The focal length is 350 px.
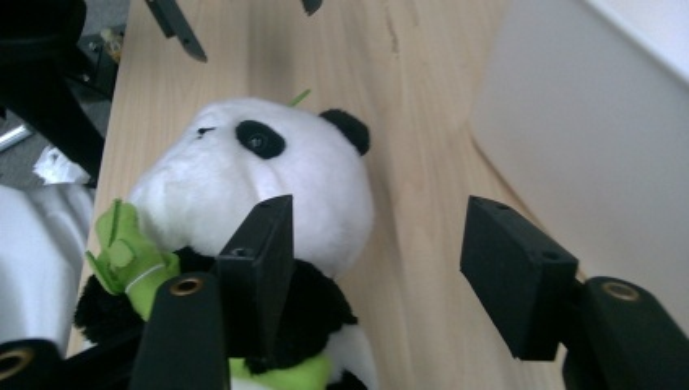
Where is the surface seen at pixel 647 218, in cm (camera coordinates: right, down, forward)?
(13.8, 1.1, 16.0)

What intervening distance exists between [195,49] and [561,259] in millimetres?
195

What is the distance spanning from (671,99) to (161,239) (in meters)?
0.209

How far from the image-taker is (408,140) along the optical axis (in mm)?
284

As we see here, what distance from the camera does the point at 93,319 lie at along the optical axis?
140 millimetres

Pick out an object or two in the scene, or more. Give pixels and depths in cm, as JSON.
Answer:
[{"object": "bin", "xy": [585, 147], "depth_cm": 17.3}]

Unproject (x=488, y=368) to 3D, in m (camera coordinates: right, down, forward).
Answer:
(0.089, 0.107, 0.217)

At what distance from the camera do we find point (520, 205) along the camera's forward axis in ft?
0.840

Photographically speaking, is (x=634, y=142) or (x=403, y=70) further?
(x=403, y=70)

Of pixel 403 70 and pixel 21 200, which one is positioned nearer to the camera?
pixel 403 70

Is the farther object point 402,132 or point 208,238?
point 402,132

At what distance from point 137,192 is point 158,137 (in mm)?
150

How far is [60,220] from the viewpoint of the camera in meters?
0.361

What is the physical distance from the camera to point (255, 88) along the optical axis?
12.44 inches

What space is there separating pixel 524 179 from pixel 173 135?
10.93 inches

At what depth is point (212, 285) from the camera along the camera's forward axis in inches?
2.61

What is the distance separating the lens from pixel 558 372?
0.699ft

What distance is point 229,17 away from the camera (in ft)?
1.161
